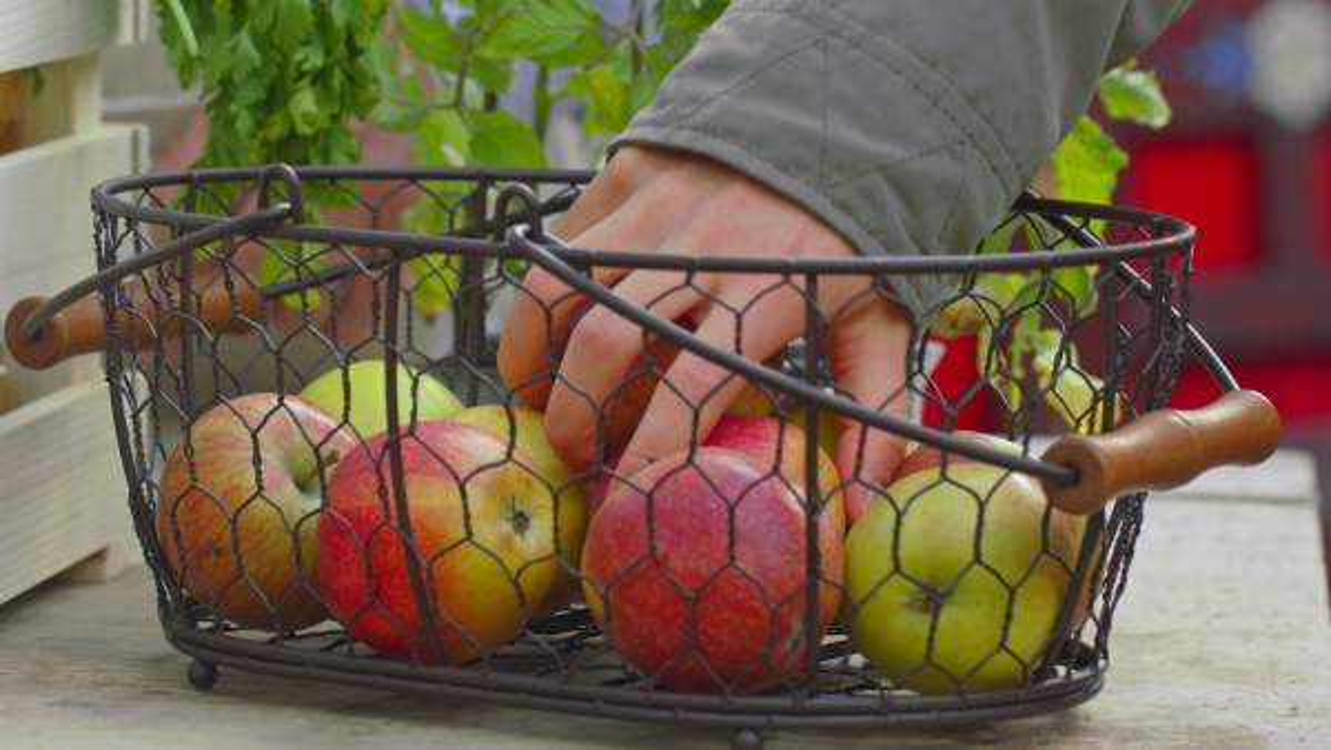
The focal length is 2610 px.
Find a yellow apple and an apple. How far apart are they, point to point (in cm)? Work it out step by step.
Yellow apple: at (957, 578), depth ≈ 78.6 cm
Apple: at (708, 573), depth ≈ 78.1 cm
Gap across the image ≈ 7.5 cm
Depth gap = 78.6 - 78.1 = 0.5 cm
Total distance = √(gap across the image² + depth gap²) = √(7.5² + 0.5²) = 7.5 cm
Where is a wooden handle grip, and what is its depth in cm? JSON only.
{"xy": [1163, 449], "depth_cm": 76.4}
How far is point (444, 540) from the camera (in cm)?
81.1
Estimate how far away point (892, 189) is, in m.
0.857
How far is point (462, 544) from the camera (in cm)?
81.0
